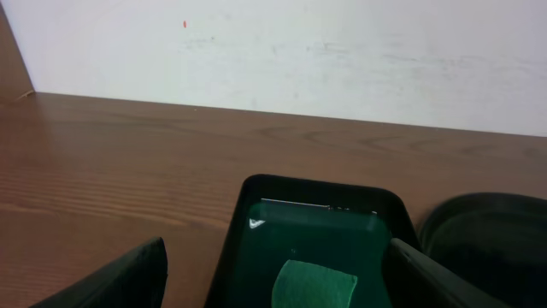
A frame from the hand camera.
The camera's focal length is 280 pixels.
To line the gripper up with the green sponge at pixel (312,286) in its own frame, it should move 3cm to the right and 13cm down.
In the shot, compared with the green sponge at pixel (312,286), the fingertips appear higher.
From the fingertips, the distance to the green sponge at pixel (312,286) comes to 16cm.
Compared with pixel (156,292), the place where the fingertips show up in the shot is higher.
